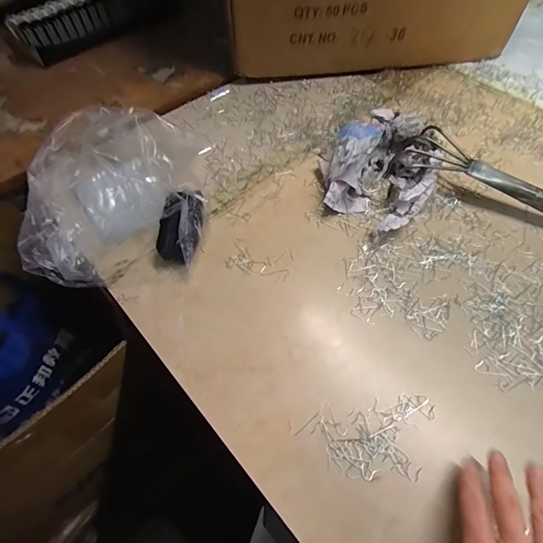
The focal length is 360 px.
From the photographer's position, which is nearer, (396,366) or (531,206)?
(396,366)

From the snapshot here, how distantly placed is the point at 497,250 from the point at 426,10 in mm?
437

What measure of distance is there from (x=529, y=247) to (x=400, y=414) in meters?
0.286

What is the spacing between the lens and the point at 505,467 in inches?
12.01

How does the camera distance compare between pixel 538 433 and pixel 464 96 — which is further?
pixel 464 96

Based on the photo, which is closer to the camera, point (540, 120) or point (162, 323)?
point (162, 323)

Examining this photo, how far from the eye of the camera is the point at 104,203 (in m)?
0.503

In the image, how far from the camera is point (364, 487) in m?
0.326

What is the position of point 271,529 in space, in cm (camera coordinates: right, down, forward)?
(0.0, 23.6, 33.3)

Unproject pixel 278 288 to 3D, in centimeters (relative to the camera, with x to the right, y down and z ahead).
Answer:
(0.9, 2.1, 44.4)

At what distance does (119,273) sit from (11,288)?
12.54 inches

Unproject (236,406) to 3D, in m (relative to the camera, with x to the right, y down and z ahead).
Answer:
(-0.036, 0.136, 0.368)

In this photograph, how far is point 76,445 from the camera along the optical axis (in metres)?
0.515

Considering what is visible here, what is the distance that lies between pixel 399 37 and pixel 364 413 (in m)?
0.635

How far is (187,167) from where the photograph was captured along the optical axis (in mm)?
518

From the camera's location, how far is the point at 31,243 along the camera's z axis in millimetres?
438

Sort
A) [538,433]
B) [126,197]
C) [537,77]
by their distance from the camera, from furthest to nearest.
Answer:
[537,77] > [126,197] > [538,433]

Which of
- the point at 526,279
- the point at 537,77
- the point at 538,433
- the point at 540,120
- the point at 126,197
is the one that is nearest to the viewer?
the point at 538,433

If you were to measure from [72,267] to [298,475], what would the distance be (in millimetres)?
351

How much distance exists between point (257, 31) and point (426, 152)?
0.342 meters

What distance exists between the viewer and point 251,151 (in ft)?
1.914

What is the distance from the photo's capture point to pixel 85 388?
43.0cm

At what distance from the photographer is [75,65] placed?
27.59 inches
